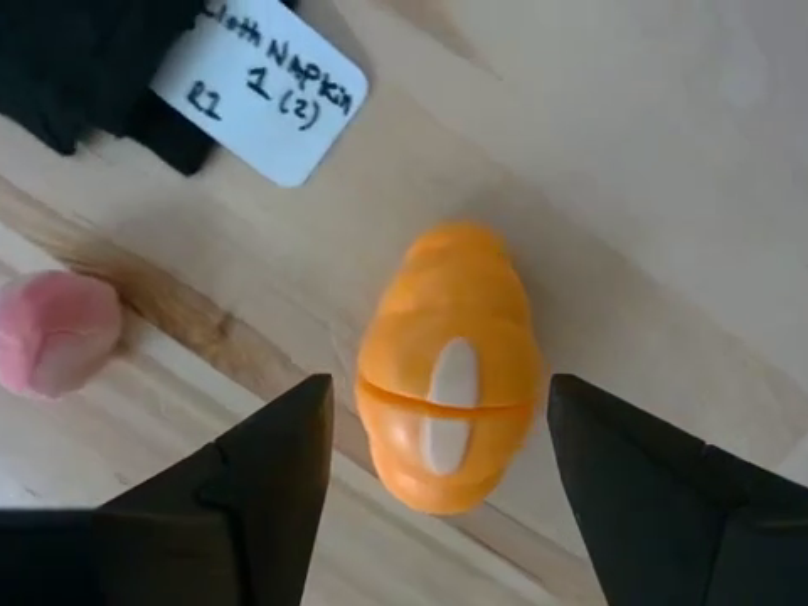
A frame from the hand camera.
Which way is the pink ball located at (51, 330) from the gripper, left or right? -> Left!
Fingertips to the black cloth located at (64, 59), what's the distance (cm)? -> roughly 12.2 cm
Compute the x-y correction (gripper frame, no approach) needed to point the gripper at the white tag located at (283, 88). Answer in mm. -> Go 40 mm left and 60 mm up.
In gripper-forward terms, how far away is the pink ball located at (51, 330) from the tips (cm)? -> Still 1.8 cm.
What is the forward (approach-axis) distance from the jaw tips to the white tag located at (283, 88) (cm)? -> It's 4.8 cm.
